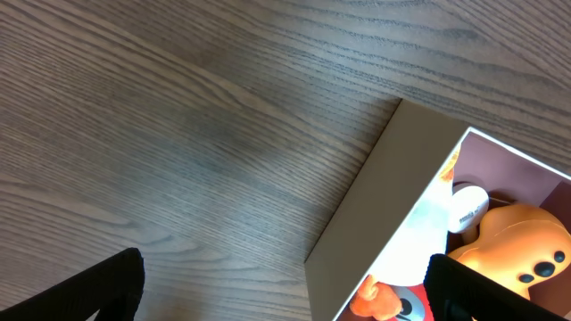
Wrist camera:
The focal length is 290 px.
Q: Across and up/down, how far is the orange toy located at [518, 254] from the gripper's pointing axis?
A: right 18.8 cm, down 9.7 cm
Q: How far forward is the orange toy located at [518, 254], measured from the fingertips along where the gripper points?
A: 10.4 cm
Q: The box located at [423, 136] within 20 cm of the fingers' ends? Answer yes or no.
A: yes
